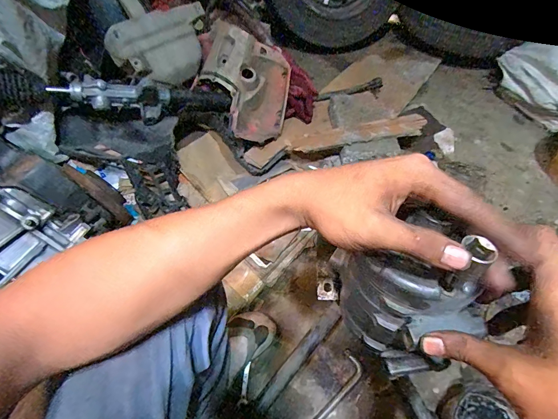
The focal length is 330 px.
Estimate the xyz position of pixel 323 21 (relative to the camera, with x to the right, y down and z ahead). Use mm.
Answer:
(171, -716, 1257)

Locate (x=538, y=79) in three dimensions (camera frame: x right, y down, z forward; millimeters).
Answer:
(822, -412, 1041)

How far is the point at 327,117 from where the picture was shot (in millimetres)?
1102

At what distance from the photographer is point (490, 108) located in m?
1.150

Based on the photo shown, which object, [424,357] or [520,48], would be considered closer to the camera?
[424,357]

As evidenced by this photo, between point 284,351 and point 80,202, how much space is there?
1.711ft

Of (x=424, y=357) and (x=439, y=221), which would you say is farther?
(x=424, y=357)

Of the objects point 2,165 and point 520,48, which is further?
point 520,48

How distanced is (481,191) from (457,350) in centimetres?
90.6

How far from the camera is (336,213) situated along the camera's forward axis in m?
0.220

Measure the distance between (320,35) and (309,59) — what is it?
9.3 centimetres

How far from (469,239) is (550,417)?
10.1 cm

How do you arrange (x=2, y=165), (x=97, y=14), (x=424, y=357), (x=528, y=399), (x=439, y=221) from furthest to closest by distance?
(x=97, y=14)
(x=2, y=165)
(x=424, y=357)
(x=439, y=221)
(x=528, y=399)

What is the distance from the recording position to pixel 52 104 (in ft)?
2.670

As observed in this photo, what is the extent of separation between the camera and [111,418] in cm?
28.6

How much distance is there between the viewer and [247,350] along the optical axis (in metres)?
0.696

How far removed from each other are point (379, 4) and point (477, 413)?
1.318 meters

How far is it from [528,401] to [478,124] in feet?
3.845

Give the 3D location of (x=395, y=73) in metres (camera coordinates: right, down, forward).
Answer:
(0.435, -0.507, 1.225)

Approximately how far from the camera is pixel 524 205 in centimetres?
92.8

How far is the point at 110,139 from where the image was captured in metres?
0.894

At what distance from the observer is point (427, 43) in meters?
1.265

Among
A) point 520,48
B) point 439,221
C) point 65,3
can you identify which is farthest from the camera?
point 520,48
